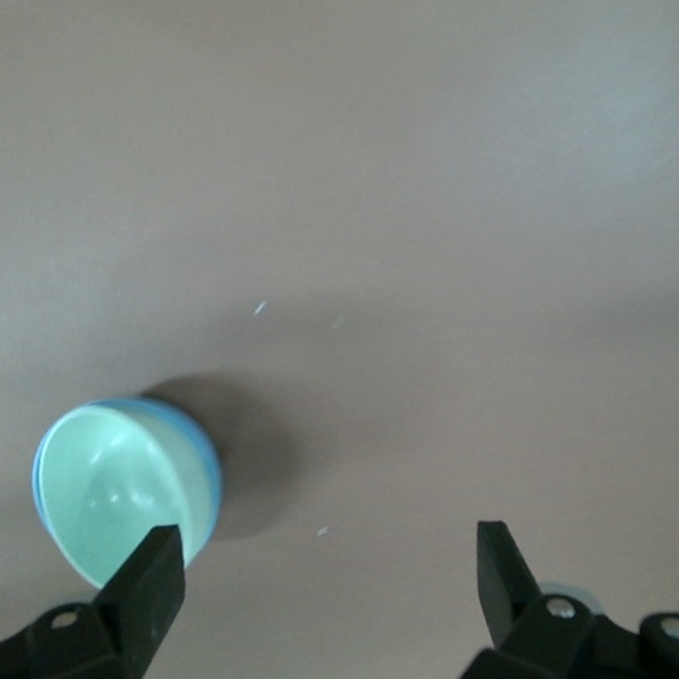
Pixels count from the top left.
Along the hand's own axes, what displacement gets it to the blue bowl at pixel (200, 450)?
Using the gripper's own axes, the move from the fingertips to the blue bowl at pixel (200, 450) is 10.1 centimetres left, 4.3 centimetres down and 21.2 centimetres forward.
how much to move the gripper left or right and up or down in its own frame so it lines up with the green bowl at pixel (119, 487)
The sideways and vertical offset from the gripper's axis to the green bowl at pixel (119, 487) is 16.9 centimetres left and 8.0 centimetres down.
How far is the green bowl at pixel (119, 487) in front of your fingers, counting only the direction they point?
The forward distance from the fingertips along the gripper's axis to the green bowl at pixel (119, 487) is 23.7 centimetres.
